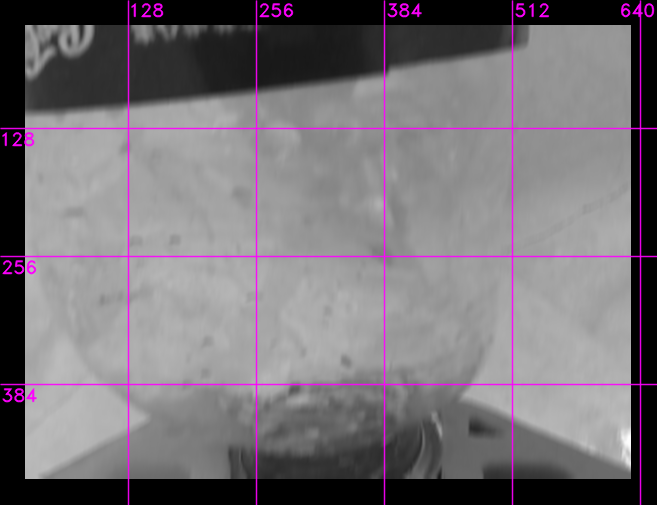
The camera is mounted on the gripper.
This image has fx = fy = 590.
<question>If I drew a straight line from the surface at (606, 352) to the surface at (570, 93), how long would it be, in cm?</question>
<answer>Approximately 5.8 cm.</answer>
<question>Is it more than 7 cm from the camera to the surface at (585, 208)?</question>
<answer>Yep.</answer>
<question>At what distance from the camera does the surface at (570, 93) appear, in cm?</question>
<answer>Approximately 12.2 cm.</answer>
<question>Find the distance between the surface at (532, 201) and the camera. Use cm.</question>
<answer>Approximately 12.8 cm.</answer>
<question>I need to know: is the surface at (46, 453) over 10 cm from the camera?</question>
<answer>Yep.</answer>
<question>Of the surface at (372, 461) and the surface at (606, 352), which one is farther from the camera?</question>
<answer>The surface at (606, 352).</answer>
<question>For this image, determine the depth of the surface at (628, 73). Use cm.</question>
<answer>Approximately 11.9 cm.</answer>
